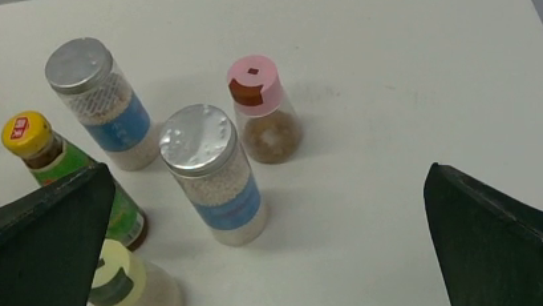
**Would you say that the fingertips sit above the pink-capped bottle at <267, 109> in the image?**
no

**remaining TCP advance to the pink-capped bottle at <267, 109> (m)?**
0.220

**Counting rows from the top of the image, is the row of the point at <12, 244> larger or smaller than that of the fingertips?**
larger

